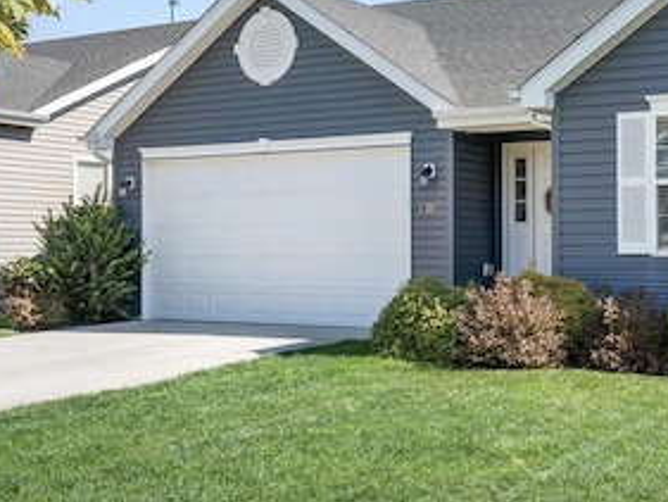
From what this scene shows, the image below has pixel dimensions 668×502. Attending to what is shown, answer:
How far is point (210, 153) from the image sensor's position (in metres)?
15.8

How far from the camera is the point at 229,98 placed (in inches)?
614

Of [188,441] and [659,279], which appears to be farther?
[659,279]

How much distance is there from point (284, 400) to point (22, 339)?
6.84 metres

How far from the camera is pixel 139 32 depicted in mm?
24351

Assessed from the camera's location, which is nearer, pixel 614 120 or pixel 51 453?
pixel 51 453

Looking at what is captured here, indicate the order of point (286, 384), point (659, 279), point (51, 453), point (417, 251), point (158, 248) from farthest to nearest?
point (158, 248), point (417, 251), point (659, 279), point (286, 384), point (51, 453)

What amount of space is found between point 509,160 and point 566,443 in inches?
324

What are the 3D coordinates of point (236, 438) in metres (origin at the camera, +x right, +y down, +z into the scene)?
(-0.65, 1.27, 7.17)

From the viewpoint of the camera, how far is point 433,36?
53.4 ft

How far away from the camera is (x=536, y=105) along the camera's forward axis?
12.0 metres

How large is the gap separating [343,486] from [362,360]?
4904 millimetres

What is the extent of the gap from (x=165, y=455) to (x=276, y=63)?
9.28 metres

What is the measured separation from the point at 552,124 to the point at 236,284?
5785 mm

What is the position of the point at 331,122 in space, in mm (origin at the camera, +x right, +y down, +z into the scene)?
(-20, -1815, 14666)

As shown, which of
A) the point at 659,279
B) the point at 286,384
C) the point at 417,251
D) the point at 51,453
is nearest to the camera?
the point at 51,453

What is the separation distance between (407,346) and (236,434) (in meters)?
4.08

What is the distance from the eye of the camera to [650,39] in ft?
37.4

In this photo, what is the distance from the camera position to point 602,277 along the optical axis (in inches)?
463

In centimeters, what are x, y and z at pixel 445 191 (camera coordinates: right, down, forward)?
(149, -79, 1367)

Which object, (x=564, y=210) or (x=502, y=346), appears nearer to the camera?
(x=502, y=346)

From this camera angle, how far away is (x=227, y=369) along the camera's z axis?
10.4 meters

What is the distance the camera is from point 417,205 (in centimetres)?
1394
